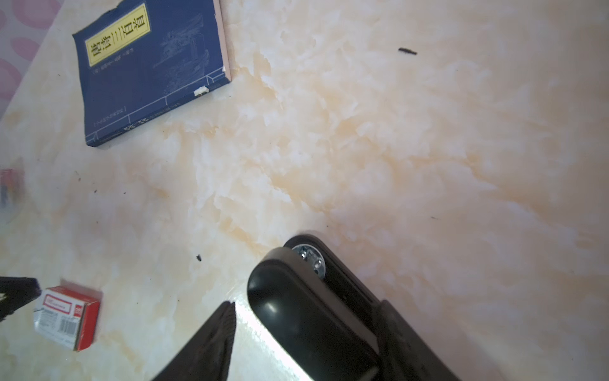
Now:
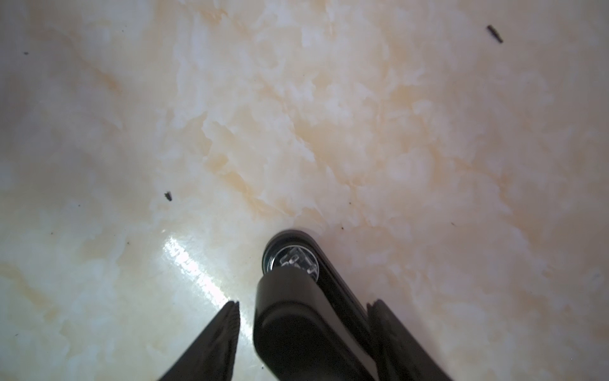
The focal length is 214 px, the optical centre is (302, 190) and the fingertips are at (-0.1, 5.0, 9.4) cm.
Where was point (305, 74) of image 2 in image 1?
[271, 142]
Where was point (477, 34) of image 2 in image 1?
[393, 58]
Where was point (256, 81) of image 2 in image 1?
[241, 159]
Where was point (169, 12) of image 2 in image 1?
[188, 140]
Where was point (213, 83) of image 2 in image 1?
[216, 171]
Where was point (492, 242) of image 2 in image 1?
[487, 224]
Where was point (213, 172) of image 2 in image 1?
[224, 231]
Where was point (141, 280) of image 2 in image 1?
[188, 329]
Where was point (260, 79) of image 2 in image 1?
[243, 158]
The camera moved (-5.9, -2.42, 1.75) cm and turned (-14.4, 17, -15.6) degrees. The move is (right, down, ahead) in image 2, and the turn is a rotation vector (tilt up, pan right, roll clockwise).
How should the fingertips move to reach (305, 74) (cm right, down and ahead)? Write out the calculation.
Same point in image 1: (271, 142)
Lens distortion: small
Without the rotation = (271, 142) rotated by (14.4, -17, 15.6) degrees = (220, 56)
Disparity in x = 220 − 305 = -85 px
Pixels from centre = 220 − 302 = -82 px
Depth = (focal length × move right − pixels from centre × move ahead) / disparity = (214 × (-5.9) − (-82) × 1.75) / (-85) = (-1262.6 − (-143.5)) / (-85) = -1119.1 / (-85) = 13.2 cm
Right of the camera ≈ 0.2 cm
Down from the camera ≈ -6.7 cm
From the fingertips = (right, down, depth) − fingertips = (0.2, -6.7, 13.2) − (-0.1, 5.0, 9.4) = (0.3, -11.7, 3.8) cm
Is that point where the fingertips would close? no
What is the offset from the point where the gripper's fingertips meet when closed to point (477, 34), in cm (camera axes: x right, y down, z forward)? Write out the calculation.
Same point in image 1: (393, 58)
Lens distortion: small
Without the rotation = (393, 58) rotated by (14.4, -17, 15.6) degrees = (376, 16)
Disparity in x = 376 − 477 = -101 px
Pixels from centre = 376 − 302 = 74 px
Depth = (focal length × move right − pixels from centre × move ahead) / disparity = (214 × (-5.9) − 74 × 1.75) / (-101) = (-1262.6 − 129.5) / (-101) = -1392.1 / (-101) = 13.8 cm
Right of the camera ≈ 11.3 cm
Down from the camera ≈ -9.5 cm
From the fingertips = (right, down, depth) − fingertips = (11.3, -9.5, 13.8) − (-0.1, 5.0, 9.4) = (11.4, -14.5, 4.4) cm
Is that point where the fingertips would close? no
